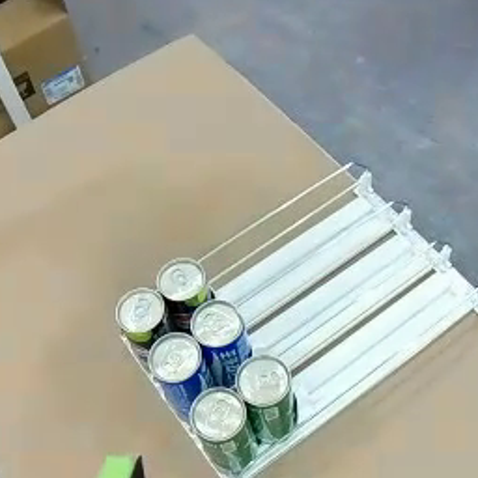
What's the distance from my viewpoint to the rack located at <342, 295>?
About 817 millimetres

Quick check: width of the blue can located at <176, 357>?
About 49 millimetres

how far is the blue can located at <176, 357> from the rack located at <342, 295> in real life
About 257 millimetres

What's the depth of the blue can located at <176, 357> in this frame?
About 630 millimetres

